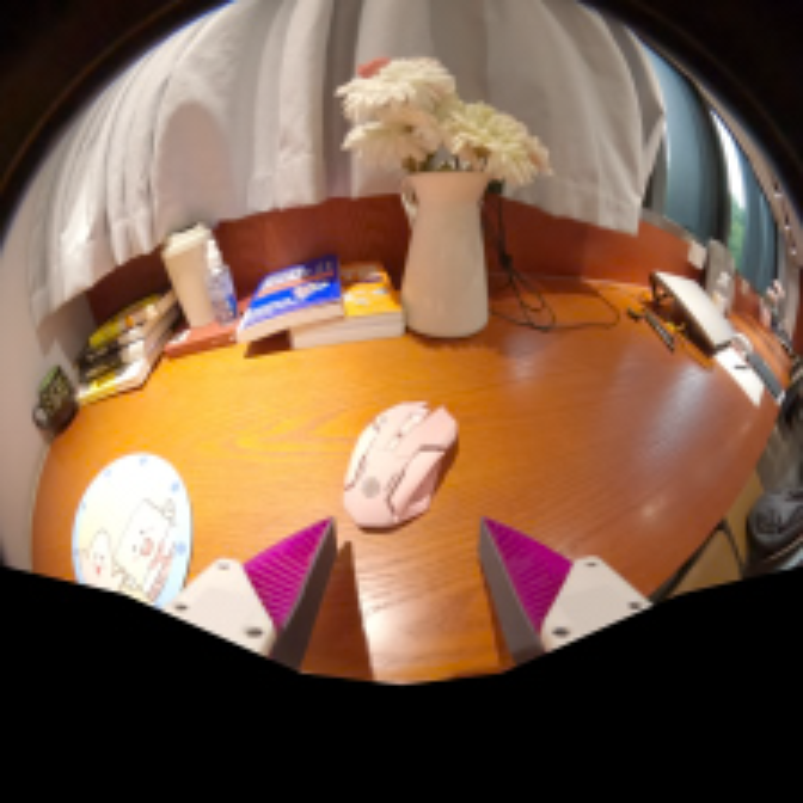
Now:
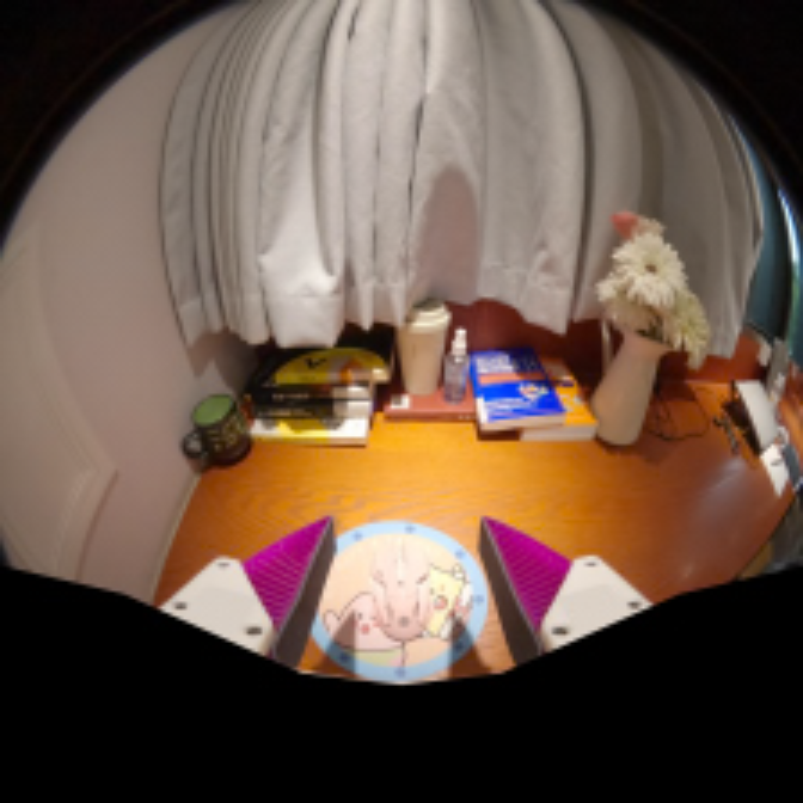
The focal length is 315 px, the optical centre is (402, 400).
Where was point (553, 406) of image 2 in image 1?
[326, 296]
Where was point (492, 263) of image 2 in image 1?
[265, 173]
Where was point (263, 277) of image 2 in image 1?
[60, 250]
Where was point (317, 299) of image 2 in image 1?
[80, 250]
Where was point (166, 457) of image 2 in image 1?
[23, 426]
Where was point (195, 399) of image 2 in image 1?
[41, 375]
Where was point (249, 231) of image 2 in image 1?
[55, 219]
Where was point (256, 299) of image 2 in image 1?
[56, 269]
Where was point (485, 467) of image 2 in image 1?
[239, 385]
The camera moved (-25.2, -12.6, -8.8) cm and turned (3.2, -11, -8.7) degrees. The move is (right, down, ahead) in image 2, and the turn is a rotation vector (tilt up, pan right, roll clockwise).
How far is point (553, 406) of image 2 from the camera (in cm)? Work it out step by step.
Same point in image 1: (326, 296)
Lens distortion: too large to triangulate
Estimated depth ≈ 47.6 cm
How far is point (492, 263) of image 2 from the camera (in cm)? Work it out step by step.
Same point in image 1: (265, 173)
Lens distortion: too large to triangulate
Estimated depth ≈ 50.9 cm
